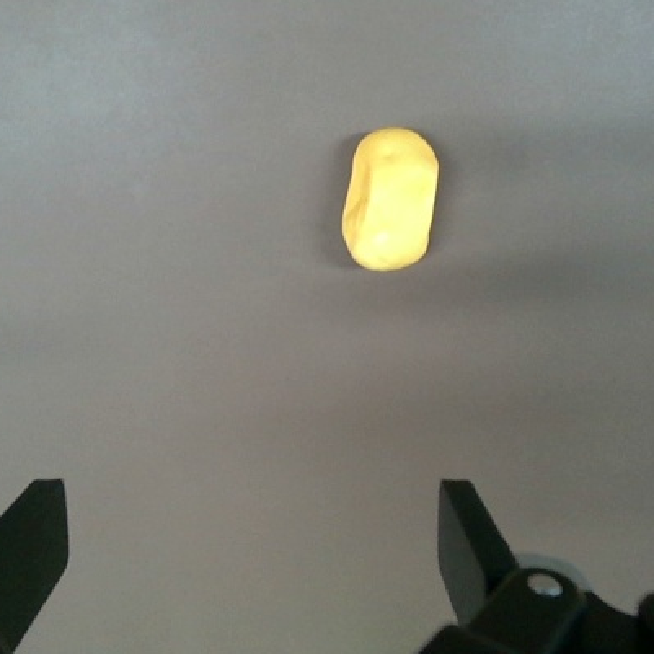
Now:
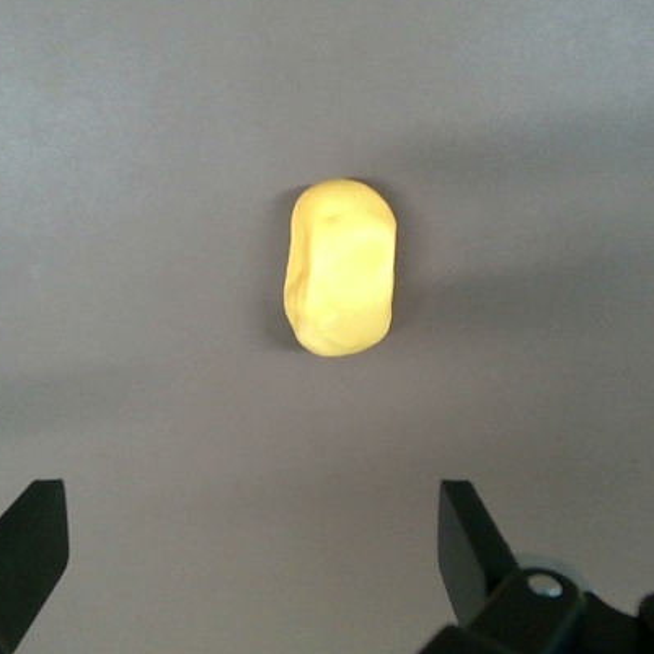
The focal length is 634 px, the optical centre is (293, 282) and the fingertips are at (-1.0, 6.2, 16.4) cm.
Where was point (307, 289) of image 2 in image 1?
[365, 213]
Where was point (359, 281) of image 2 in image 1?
[407, 209]
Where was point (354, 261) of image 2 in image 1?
[406, 193]
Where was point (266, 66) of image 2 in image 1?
[342, 30]
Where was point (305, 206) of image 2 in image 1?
[367, 147]
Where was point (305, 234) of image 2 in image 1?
[366, 168]
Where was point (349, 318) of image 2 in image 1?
[397, 239]
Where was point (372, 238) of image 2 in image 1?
[420, 175]
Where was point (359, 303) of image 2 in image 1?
[406, 227]
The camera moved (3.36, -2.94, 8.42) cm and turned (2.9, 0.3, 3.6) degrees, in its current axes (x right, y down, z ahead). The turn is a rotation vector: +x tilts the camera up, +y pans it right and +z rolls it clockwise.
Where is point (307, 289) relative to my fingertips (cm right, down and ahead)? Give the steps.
Match in image 1: (365, 213)
Lens distortion: small
Without the rotation = (365, 213) rotated by (-2.9, -0.3, -3.6) degrees = (358, 241)
Parallax in x = 358 - 307 = 51 px
Pixels from centre = 358 - 293 = 65 px
Depth = (focal length · move right - pixels from centre · move ahead) / parallax = (634 · 3.36 - 65 · 8.42) / 51 = (2130.24 - 547.3) / 51 = 1582.94 / 51 = 31.0 cm
Right of the camera = (x - centre x) · depth / focal length = (307 - 293) · 31.0 / 634 = 0.7 cm
Down from the camera = (y - centre y) · depth / focal length = (289 - 282) · 31.0 / 634 = 0.3 cm
Offset = (right, down, depth) - fingertips = (0.7, 0.3, 31.0) - (-1.0, 6.2, 16.4) = (1.7, -5.9, 14.6) cm
Would closing now pinch that exact spot? no
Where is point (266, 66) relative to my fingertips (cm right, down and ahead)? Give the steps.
Match in image 1: (342, 30)
Lens distortion: small
Without the rotation = (342, 30) rotated by (-2.9, -0.3, -3.6) degrees = (323, 64)
Parallax in x = 323 - 266 = 57 px
Pixels from centre = 323 - 293 = 30 px
Depth = (focal length · move right - pixels from centre · move ahead) / parallax = (634 · 3.36 - 30 · 8.42) / 57 = (2130.24 - 252.6) / 57 = 1877.64 / 57 = 32.9 cm
Right of the camera = (x - centre x) · depth / focal length = (266 - 293) · 32.9 / 634 = -1.4 cm
Down from the camera = (y - centre y) · depth / focal length = (66 - 282) · 32.9 / 634 = -11.2 cm
Offset = (right, down, depth) - fingertips = (-1.4, -11.2, 32.9) - (-1.0, 6.2, 16.4) = (-0.4, -17.4, 16.5) cm
Would closing now pinch that exact spot? no
